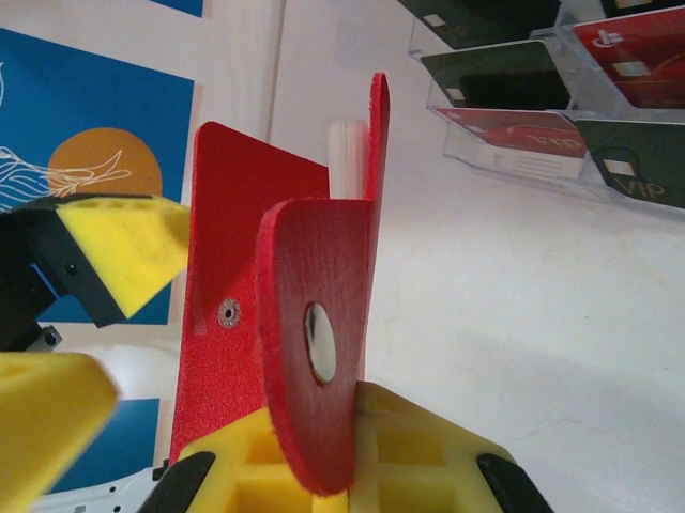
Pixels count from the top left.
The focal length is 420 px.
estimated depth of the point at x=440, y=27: 9.0 in
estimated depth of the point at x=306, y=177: 6.0 in
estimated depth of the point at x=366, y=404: 3.2 in
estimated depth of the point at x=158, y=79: 26.8 in
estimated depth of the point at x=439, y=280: 12.1 in
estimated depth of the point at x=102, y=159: 25.4 in
